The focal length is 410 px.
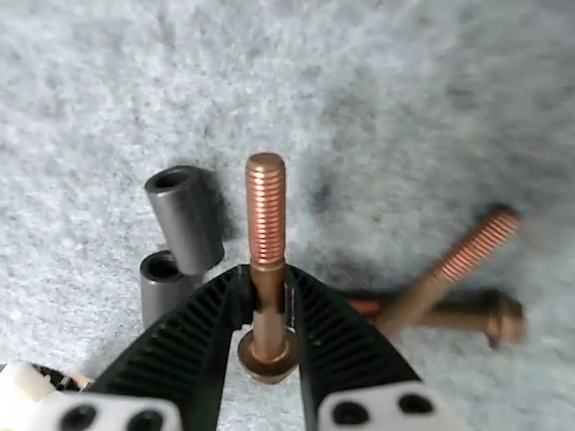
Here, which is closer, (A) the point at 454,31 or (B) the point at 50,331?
(A) the point at 454,31

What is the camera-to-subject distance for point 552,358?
0.17 metres

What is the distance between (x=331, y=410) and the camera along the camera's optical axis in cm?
7.1

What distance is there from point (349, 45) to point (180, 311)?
0.08 meters

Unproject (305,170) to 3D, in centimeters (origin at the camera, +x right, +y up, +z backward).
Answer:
(1.0, 1.3, -13.2)

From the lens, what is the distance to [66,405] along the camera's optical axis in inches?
2.84

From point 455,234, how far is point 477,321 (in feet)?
0.12

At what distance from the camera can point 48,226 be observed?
0.15 metres

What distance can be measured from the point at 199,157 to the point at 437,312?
0.341 feet

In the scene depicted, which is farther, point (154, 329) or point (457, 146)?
point (457, 146)

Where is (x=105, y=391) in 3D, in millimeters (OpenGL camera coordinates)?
(-33, -35, -78)

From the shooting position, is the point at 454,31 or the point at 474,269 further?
the point at 474,269

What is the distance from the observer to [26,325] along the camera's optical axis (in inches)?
7.68

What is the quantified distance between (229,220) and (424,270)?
0.244ft

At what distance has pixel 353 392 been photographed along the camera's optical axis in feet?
0.25

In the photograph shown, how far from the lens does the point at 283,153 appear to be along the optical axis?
0.421ft

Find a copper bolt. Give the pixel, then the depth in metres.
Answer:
[267, 216], 0.107 metres

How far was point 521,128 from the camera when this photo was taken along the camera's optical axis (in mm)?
117
